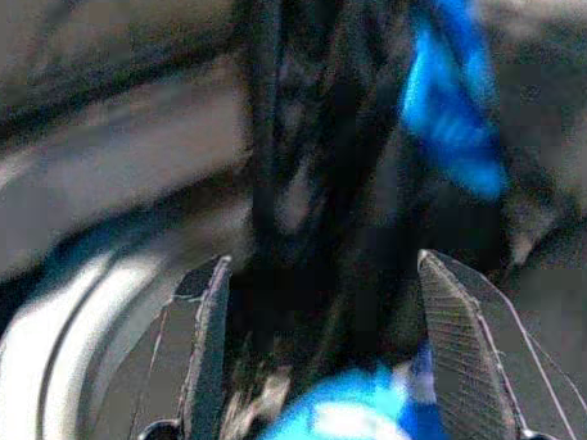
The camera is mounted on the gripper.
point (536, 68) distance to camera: 352 mm
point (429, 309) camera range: 109 mm
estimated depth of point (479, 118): 235 mm
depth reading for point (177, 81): 403 mm
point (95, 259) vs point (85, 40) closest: point (85, 40)
